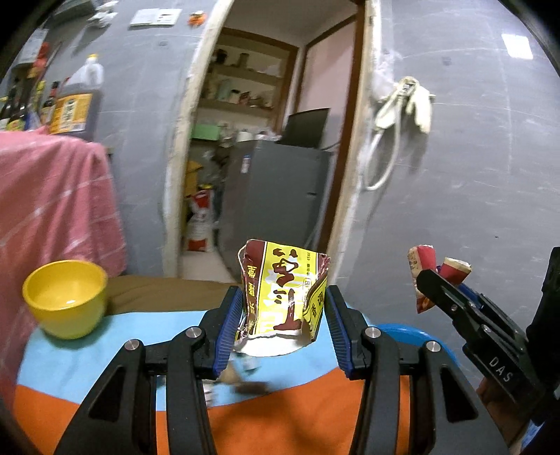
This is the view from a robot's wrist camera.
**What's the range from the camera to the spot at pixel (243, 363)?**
22.6 cm

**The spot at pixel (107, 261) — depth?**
44.5 cm

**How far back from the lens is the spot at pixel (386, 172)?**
80.1 cm

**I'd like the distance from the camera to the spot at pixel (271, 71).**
165.6 cm

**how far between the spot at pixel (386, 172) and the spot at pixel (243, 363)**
86.8 cm

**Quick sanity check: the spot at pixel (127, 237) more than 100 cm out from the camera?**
no

